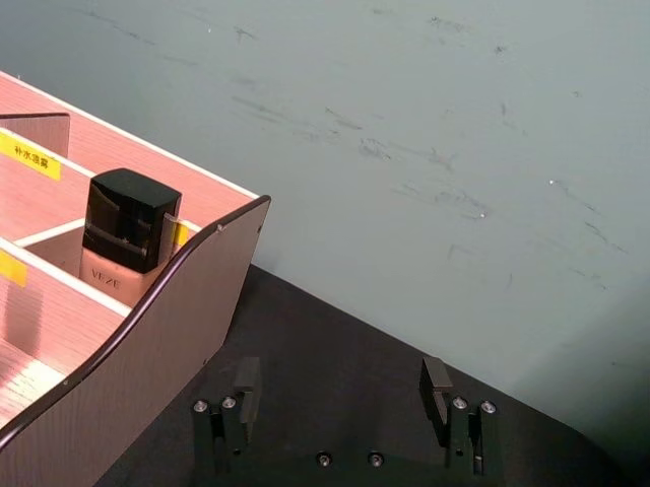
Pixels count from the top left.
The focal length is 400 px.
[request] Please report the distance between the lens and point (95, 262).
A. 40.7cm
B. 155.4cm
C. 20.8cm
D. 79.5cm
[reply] C.
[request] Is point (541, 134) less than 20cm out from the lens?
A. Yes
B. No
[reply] B.
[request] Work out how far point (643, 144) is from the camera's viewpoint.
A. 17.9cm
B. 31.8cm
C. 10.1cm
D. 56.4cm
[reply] B.
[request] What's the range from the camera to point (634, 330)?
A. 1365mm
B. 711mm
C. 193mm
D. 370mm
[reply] D.
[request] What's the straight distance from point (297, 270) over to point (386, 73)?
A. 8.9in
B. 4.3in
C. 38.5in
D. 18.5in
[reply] A.
